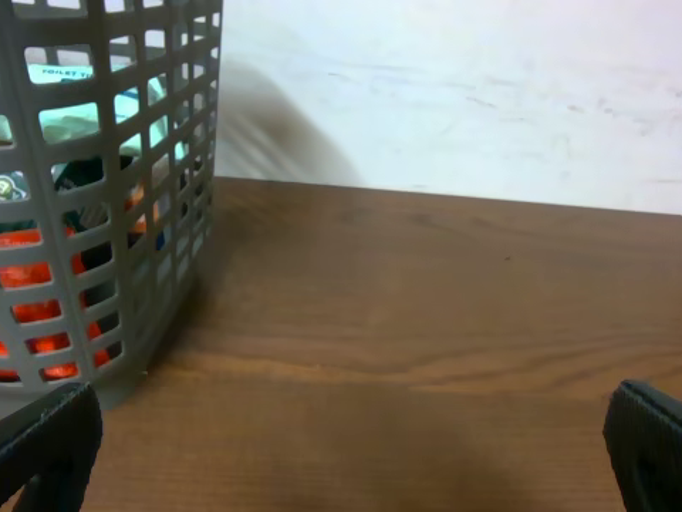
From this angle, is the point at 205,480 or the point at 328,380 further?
the point at 328,380

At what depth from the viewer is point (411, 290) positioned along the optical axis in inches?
16.79

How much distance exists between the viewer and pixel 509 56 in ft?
1.727

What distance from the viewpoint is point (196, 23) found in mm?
295

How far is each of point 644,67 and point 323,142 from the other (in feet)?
1.292

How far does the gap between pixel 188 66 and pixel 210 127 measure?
73 millimetres

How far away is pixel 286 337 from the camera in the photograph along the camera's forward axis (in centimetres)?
36.2

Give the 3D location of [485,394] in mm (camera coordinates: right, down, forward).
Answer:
(103, 99, 324)

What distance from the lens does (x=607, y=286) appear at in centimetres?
45.7

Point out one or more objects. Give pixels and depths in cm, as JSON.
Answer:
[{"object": "plain white wall", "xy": [505, 100], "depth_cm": 55.3}]

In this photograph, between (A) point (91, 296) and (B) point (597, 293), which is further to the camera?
(B) point (597, 293)

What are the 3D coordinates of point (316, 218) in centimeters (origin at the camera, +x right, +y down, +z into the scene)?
(-2.8, -4.4, 53.7)

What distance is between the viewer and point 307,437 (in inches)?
11.24

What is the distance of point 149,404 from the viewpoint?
29.9 cm

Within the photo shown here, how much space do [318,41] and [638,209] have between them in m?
0.485

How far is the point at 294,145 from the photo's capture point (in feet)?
1.958

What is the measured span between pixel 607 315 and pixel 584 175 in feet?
0.846
